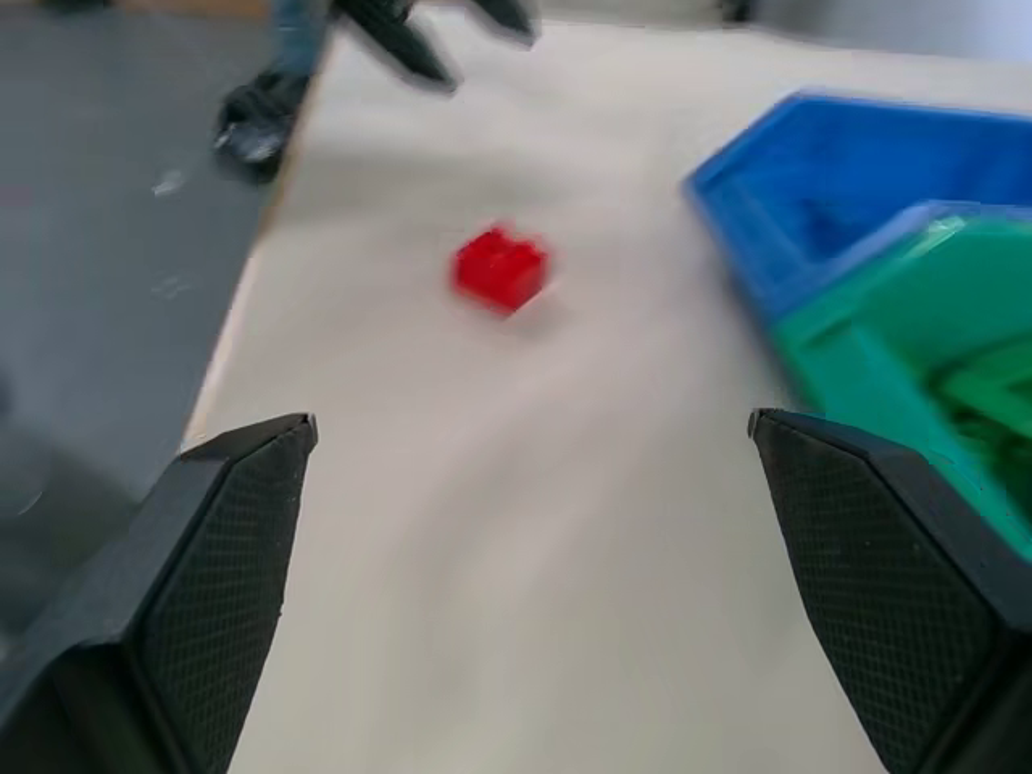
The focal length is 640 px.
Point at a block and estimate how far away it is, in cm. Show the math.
Pixel: (499, 268)
Edges: (462, 247), (540, 289)
Size in the image = √((540 − 462)² + (289 − 247)²) = 89 px
Actual size ≈ 3.8 cm
Distance from the camera = focal length × actual size / size in the image = 640 × 3.8 / 89 = 27.3 cm
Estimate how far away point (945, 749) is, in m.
0.061
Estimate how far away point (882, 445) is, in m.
0.077
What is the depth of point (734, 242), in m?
0.273
